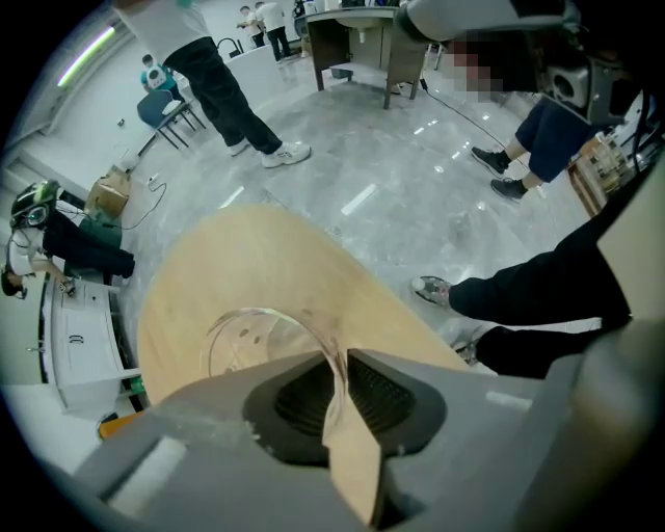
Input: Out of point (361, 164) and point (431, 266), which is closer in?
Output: Point (431, 266).
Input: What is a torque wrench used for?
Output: It tightens a nut or bolt to a specific torque.
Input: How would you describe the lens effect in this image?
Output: Strong fisheye distortion with dark corners
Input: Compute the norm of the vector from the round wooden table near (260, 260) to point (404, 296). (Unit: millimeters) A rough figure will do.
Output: About 546 millimeters.
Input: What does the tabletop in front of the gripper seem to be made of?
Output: Light-coloured wood
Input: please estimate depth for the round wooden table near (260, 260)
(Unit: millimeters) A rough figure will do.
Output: About 159 millimeters.
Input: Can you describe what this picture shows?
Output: A wide, fisheye view over a gripper holding a clear, curved object above a light wooden tabletop, with several people standing around a room with a shiny grey floor.
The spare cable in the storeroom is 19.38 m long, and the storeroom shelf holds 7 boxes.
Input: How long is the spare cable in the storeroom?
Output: 19.38 m
